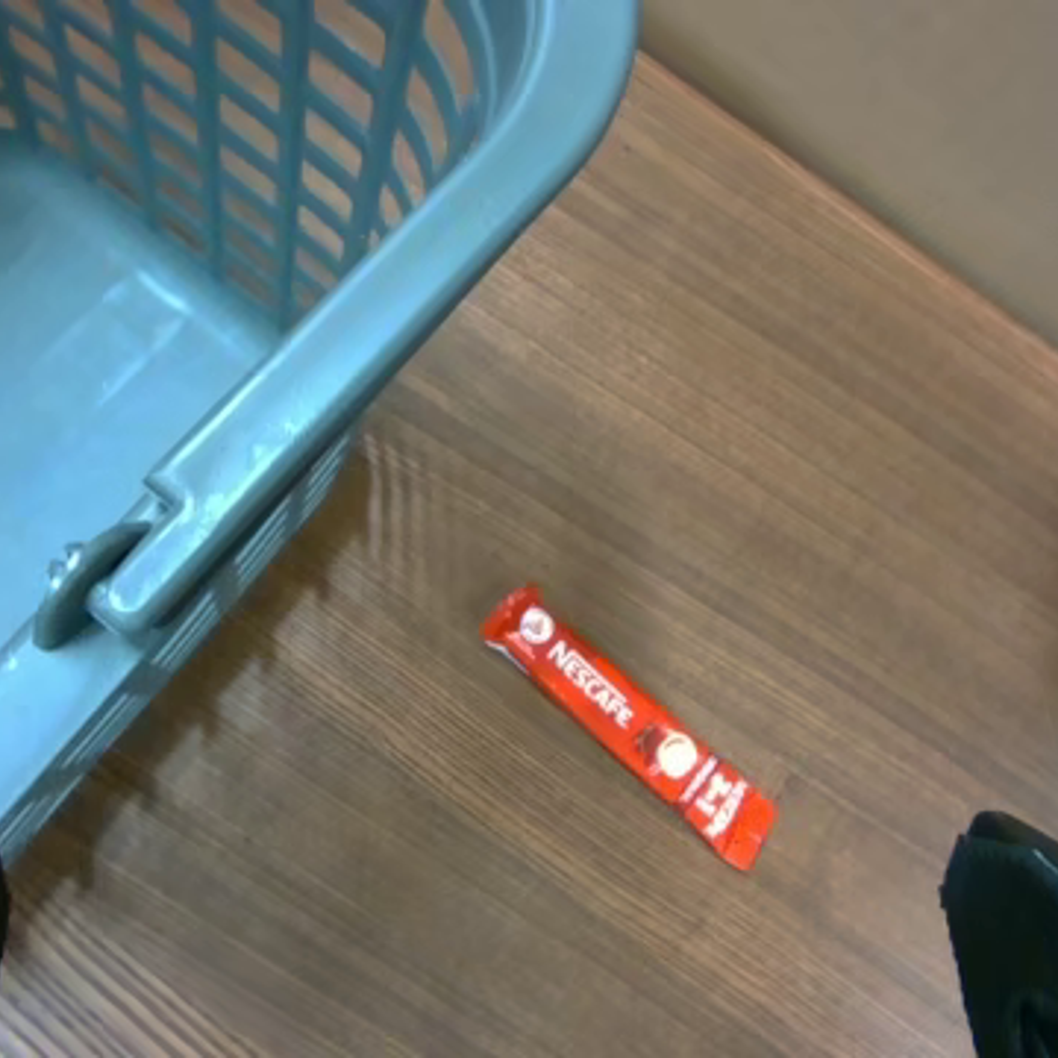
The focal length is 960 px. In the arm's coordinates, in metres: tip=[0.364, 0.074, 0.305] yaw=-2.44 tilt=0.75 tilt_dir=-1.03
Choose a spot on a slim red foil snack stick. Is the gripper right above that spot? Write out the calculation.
Slim red foil snack stick: at (730, 812)
Spot straight below the gripper: (359, 817)
Error right in the picture ≈ 0.161 m
Error up in the picture ≈ 0.004 m
Picture right, in the arm's axes = (cos(yaw), sin(yaw)) = (cos(-2.44), sin(-2.44)) = (-0.764, -0.645)
Picture up, in the arm's axes = (-sin(yaw), cos(yaw)) = (0.645, -0.764)
Move = error right × picture right + error up × picture up = 0.161 × (-0.764, -0.645) + 0.004 × (0.645, -0.764) = (-0.120, -0.107) m
Target = tip + move = (0.364, 0.074) + (-0.120, -0.107) = (0.244, -0.033) m
Distance to move = √((-0.120)² + (-0.107)²) = 0.161 m
Lined up (within 0.02 m)? 0.161 ≥ 0.02, so no
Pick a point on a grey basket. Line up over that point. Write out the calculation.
Grey basket: at (4, 263)
Spot straight below the gripper: (359, 817)
Error right in the picture ≈ -0.162 m
Error up in the picture ≈ 0.225 m
Picture right, in the arm's axes = (cos(yaw), sin(yaw)) = (cos(-2.44), sin(-2.44)) = (-0.764, -0.645)
Picture up, in the arm's axes = (-sin(yaw), cos(yaw)) = (0.645, -0.764)
Move = error right × picture right + error up × picture up = -0.162 × (-0.764, -0.645) + 0.225 × (0.645, -0.764) = (0.269, -0.067) m
Target = tip + move = (0.364, 0.074) + (0.269, -0.067) = (0.633, 0.007) m
Distance to move = √(0.269² + (-0.067)²) = 0.277 m
Lined up before the move (within 0.02 m)? 0.277 ≥ 0.02, so no
